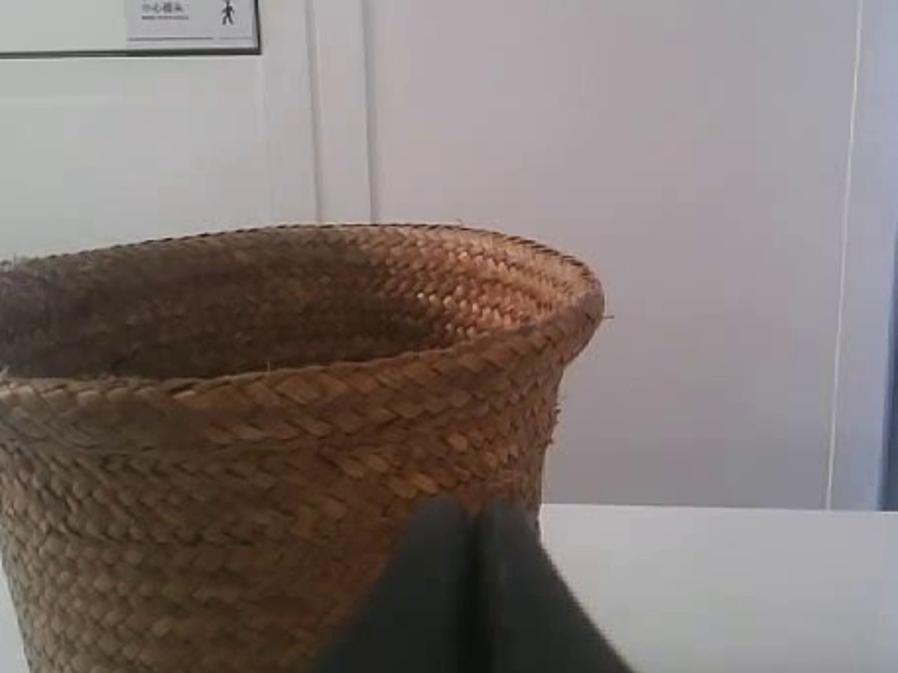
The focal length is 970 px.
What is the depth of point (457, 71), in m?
0.904
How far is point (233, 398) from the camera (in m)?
0.251
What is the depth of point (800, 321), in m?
0.937
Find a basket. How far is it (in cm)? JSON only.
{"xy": [207, 424], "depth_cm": 25.1}
